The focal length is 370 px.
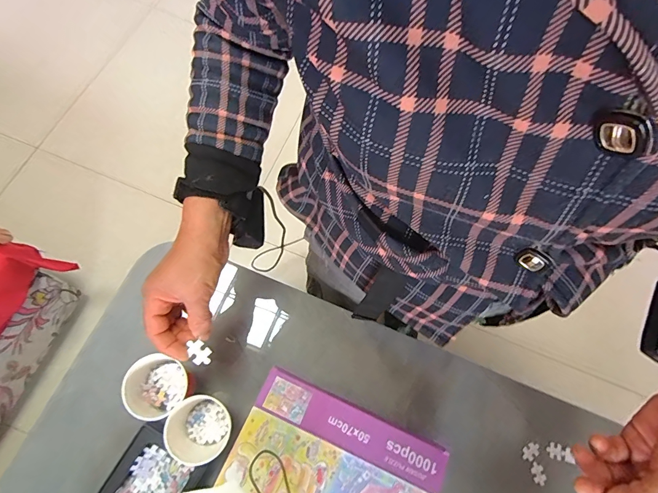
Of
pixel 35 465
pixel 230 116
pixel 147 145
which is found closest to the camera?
pixel 230 116

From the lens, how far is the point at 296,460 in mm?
452

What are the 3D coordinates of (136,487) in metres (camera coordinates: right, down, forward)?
(-0.233, 0.293, 0.445)

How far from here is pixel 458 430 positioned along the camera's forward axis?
0.534 metres

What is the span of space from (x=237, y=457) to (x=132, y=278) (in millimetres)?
295

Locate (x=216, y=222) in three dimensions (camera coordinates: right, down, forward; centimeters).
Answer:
(-11.3, -2.4, 36.6)

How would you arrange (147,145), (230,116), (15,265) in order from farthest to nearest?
(147,145), (15,265), (230,116)

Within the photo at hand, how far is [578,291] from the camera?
279 millimetres

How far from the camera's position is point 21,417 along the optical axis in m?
1.005

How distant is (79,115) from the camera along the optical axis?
1.383 m

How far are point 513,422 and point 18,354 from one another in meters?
1.131

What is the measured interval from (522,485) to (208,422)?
444 millimetres

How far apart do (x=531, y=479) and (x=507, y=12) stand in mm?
606

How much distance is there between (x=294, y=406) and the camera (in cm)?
47.4

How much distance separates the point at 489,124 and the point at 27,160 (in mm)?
1583

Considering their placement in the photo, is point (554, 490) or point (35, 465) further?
point (554, 490)

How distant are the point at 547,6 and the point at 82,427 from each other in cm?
61.1

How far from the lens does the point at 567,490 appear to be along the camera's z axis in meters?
0.511

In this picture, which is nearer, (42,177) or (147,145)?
(42,177)

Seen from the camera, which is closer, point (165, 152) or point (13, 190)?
point (13, 190)

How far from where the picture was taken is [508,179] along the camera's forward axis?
0.194 metres

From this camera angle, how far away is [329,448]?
460mm

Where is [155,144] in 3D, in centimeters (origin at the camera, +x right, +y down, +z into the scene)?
(-77.0, -45.3, 162.8)
